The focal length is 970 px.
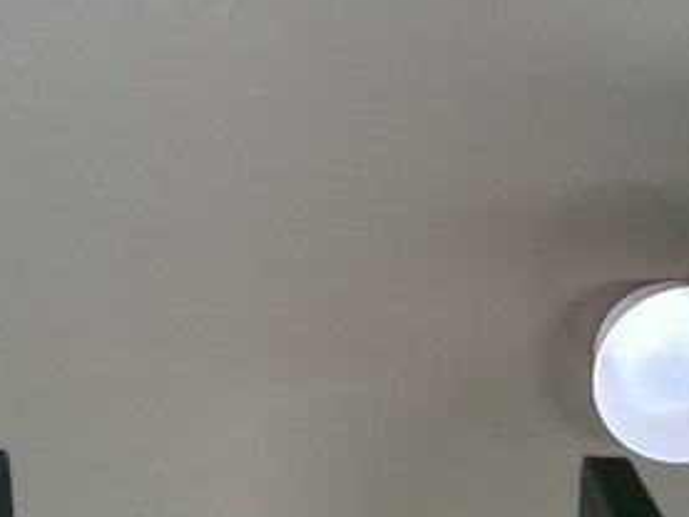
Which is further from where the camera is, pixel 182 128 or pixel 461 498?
pixel 461 498

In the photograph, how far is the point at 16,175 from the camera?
0.62 meters

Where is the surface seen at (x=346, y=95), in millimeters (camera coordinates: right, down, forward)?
(2, -104, 605)

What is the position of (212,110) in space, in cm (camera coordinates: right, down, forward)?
(-8.4, -9.5, 61.0)

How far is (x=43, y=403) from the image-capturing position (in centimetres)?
67.4

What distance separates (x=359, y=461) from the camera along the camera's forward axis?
2.240 ft

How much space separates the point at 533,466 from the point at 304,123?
0.28 m

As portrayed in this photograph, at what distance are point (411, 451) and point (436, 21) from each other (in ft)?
0.96

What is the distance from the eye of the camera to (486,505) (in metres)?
0.69

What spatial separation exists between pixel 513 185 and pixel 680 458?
0.692ft

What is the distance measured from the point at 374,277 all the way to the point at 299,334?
64 millimetres

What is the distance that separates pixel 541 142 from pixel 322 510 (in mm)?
298

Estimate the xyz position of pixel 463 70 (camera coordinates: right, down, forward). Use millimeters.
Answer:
(75, -119, 599)

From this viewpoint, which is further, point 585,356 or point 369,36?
point 585,356

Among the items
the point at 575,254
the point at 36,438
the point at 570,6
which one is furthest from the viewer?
the point at 36,438

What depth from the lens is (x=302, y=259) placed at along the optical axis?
2.096 ft

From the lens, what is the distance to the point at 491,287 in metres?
0.64

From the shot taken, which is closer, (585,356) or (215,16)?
(215,16)

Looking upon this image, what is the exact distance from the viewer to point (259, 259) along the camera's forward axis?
63.9cm

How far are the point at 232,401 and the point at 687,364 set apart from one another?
30.6cm

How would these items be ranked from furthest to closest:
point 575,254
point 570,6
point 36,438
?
point 36,438, point 575,254, point 570,6

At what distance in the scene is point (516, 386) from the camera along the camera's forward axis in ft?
2.18

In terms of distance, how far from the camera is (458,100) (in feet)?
1.98
